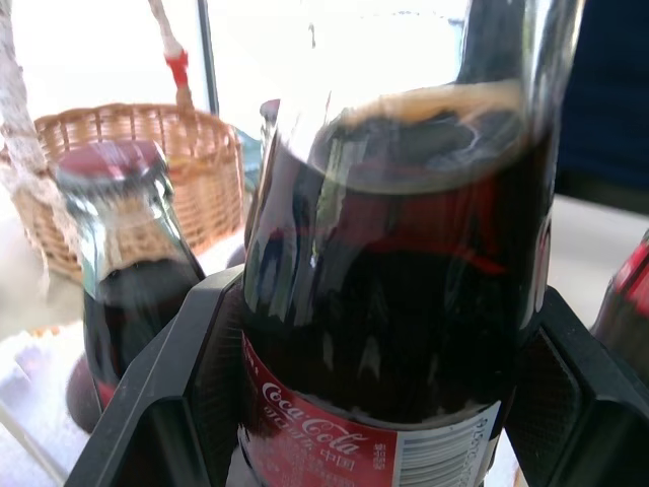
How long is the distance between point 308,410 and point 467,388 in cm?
2.4

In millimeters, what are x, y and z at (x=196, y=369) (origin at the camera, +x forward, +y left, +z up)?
(61, 19, -19)

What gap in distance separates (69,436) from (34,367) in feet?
0.121

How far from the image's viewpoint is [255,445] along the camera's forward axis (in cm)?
7.3

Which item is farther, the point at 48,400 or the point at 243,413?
the point at 48,400

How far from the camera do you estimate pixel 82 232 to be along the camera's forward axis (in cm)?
11.5

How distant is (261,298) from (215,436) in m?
0.025

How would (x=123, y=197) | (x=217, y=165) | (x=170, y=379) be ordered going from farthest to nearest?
1. (x=217, y=165)
2. (x=123, y=197)
3. (x=170, y=379)

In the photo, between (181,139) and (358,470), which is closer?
(358,470)

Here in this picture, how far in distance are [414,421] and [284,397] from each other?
0.020m

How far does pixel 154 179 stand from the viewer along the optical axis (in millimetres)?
117

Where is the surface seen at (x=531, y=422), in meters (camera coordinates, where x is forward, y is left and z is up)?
(0.069, -0.036, -0.031)

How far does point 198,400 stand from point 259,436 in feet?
0.055

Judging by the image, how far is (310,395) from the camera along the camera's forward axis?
0.060 m

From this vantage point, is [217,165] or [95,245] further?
[217,165]

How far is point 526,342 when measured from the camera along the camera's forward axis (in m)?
0.065

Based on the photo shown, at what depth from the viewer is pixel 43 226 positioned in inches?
11.61

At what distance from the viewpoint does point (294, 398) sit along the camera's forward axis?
0.062 meters

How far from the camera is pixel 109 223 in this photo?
0.370ft

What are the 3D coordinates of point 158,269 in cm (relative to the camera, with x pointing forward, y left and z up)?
(12.9, 5.3, -0.7)

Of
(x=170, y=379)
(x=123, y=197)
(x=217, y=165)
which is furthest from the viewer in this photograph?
(x=217, y=165)

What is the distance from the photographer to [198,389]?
0.197 feet

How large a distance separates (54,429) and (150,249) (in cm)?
7.5
